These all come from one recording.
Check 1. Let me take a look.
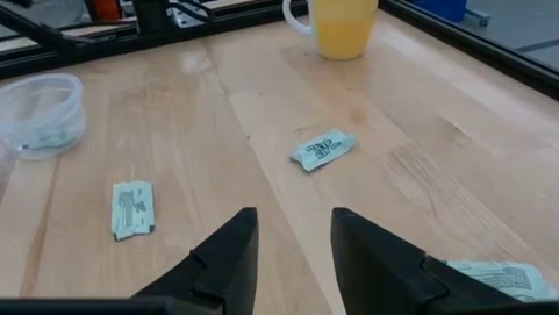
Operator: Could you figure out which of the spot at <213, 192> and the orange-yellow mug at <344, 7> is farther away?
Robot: the orange-yellow mug at <344, 7>
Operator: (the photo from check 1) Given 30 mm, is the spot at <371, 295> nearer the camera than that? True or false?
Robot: false
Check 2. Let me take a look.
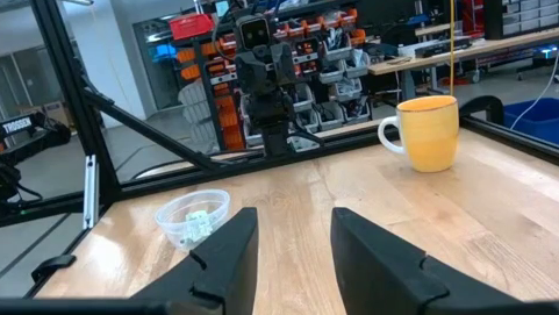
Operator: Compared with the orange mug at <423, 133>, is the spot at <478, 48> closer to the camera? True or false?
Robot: false
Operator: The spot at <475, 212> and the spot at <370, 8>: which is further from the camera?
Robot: the spot at <370, 8>
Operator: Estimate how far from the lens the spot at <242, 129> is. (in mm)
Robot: 2635 mm
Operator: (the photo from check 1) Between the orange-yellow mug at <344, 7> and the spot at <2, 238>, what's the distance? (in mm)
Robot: 406 mm
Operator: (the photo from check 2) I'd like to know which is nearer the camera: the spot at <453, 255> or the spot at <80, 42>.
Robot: the spot at <453, 255>
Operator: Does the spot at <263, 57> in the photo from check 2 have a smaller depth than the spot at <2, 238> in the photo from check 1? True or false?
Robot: false
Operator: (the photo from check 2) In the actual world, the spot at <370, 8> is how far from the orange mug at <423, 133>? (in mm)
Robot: 3718 mm
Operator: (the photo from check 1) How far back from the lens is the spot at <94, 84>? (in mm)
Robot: 491 mm
